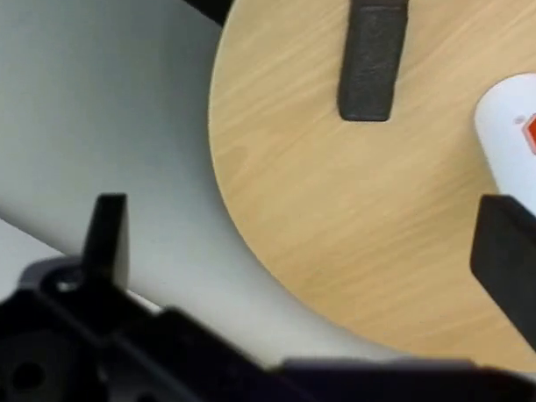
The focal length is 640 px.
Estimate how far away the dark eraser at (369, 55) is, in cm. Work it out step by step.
True size ≈ 5.1 cm
Edge pixels: (344, 52), (399, 60)
Size in pixels = √((399 - 344)² + (60 - 52)²) = 56 px
Depth = focal length × true size / size in pixels = 640 × 5.1 / 56 = 58.3 cm
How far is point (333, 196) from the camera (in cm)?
73.5
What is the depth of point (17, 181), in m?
0.737
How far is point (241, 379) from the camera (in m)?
0.084
